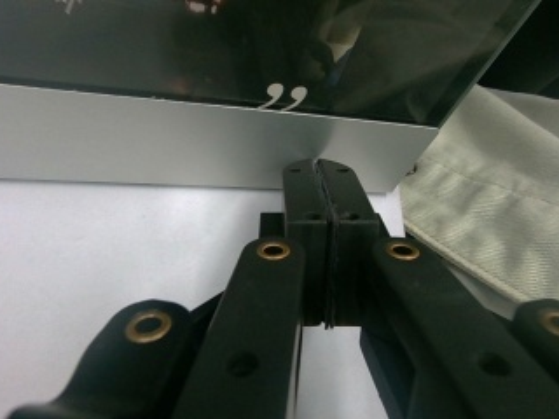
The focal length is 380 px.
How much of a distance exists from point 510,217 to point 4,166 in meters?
0.164

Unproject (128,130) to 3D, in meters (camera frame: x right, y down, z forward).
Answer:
(-0.033, -0.018, 0.085)

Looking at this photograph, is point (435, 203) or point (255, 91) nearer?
point (255, 91)

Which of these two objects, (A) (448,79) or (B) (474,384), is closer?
(B) (474,384)

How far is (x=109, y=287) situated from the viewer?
9.2 cm

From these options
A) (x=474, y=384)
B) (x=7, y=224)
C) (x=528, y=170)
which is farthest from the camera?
(x=528, y=170)

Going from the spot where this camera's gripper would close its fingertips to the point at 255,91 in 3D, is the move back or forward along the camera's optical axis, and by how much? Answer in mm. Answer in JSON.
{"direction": "back", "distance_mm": 28}

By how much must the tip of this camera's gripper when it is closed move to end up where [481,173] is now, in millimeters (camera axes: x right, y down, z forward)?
(80, -11, 54)

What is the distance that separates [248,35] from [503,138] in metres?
0.141

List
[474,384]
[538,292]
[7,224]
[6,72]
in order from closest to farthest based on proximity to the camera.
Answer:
[474,384]
[6,72]
[7,224]
[538,292]

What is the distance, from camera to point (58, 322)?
0.086 m

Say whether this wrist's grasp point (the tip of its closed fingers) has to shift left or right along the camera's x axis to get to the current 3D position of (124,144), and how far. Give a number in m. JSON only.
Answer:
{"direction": "left", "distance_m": 0.043}

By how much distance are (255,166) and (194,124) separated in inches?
0.70

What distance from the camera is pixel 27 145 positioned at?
8.6 centimetres

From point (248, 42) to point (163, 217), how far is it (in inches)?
2.04

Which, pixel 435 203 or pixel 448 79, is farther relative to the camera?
pixel 435 203

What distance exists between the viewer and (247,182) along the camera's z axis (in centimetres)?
10.4

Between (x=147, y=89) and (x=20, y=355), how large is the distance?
6.3 centimetres

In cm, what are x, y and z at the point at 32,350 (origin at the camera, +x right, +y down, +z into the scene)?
(-5.4, 3.0, 8.3)

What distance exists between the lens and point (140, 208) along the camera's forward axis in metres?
0.101

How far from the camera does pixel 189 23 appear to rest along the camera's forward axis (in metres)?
0.066

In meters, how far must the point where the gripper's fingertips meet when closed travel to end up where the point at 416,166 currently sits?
0.088

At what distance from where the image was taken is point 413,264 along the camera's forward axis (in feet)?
0.196

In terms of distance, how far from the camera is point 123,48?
6.9 cm

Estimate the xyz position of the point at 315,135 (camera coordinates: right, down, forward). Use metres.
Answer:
(0.008, -0.017, 0.086)

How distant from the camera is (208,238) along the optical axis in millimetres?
103

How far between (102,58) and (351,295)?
0.214ft
